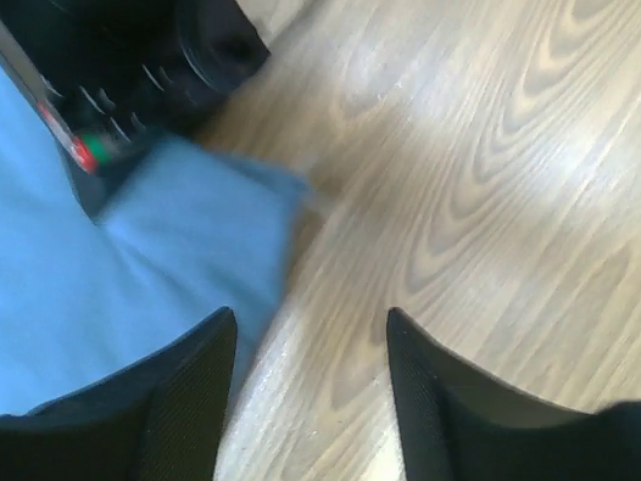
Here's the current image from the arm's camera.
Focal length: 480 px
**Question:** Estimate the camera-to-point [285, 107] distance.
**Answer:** 23.2 centimeters

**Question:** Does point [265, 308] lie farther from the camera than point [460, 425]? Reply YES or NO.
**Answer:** YES

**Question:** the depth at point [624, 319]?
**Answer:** 21.8 centimeters

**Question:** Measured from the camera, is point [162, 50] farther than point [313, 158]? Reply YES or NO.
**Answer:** NO

